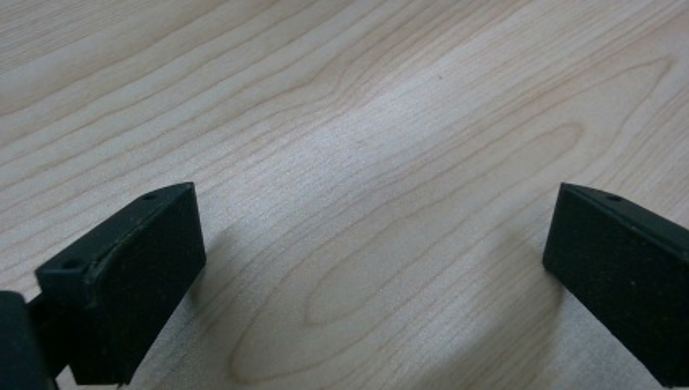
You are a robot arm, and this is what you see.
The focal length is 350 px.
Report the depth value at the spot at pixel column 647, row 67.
12.3 cm
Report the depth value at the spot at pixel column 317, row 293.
9.2 cm
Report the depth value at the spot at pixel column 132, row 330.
6.0 cm
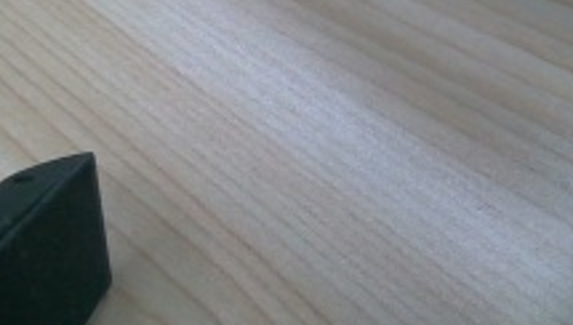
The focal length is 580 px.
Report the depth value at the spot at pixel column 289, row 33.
11.7 cm
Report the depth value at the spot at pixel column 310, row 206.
10.2 cm
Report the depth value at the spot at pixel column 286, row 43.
11.6 cm
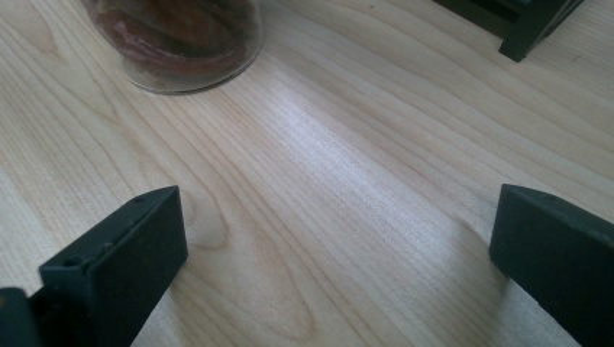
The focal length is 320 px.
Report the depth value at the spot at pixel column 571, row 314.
6.3 cm
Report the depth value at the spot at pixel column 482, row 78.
12.7 cm
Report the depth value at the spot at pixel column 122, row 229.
6.1 cm
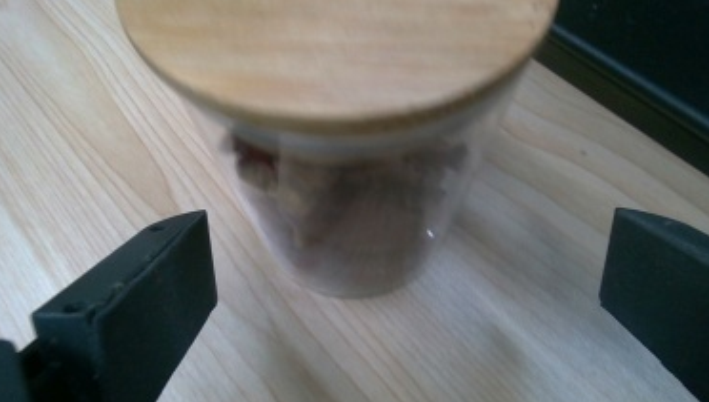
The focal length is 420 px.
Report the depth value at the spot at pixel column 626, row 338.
11.7 cm
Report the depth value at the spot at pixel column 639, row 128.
15.0 cm
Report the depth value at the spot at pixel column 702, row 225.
13.2 cm
